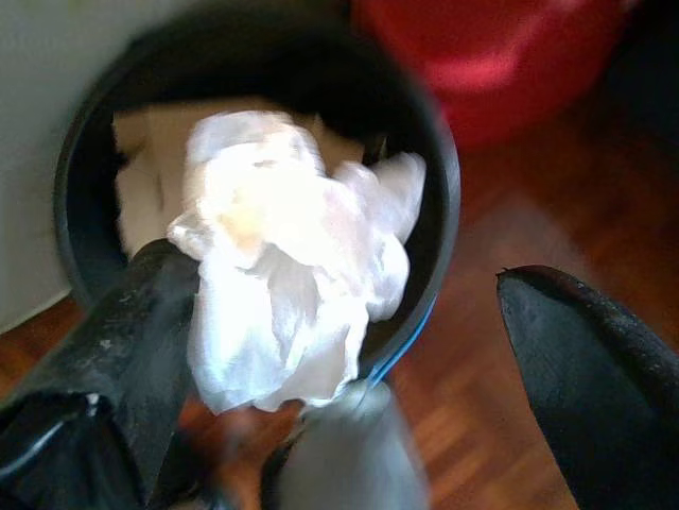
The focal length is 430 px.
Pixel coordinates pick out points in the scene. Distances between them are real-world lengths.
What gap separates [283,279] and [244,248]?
0.039 feet

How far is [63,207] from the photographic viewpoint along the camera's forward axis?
1.047ft

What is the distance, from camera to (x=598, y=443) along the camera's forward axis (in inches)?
2.79

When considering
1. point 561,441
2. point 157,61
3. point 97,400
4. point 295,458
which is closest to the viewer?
point 97,400

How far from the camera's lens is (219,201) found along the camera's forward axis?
0.296ft

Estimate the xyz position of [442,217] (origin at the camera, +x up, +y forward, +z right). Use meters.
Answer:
(0.022, 0.299, 0.072)

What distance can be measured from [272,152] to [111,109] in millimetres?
285

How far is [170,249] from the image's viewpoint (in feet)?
0.268

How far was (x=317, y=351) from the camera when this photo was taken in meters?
0.105

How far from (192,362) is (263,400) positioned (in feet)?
0.088

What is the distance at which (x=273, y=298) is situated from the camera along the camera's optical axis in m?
0.094

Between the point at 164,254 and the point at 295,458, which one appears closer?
the point at 164,254

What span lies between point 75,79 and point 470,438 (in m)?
0.597

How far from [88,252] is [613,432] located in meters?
0.365

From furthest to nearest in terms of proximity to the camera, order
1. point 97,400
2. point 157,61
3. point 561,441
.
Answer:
point 157,61 → point 561,441 → point 97,400

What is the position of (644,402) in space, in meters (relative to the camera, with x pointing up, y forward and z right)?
(-0.022, 0.060, 0.043)

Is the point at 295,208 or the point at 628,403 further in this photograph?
the point at 295,208

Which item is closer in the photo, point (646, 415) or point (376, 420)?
point (646, 415)

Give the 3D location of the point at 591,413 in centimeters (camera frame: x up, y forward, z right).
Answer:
(-2.8, 7.2, 4.3)

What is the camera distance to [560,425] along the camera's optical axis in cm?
8.1

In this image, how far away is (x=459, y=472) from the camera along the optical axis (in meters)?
0.587

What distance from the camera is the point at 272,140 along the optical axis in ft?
0.351

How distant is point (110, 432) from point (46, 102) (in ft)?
1.061
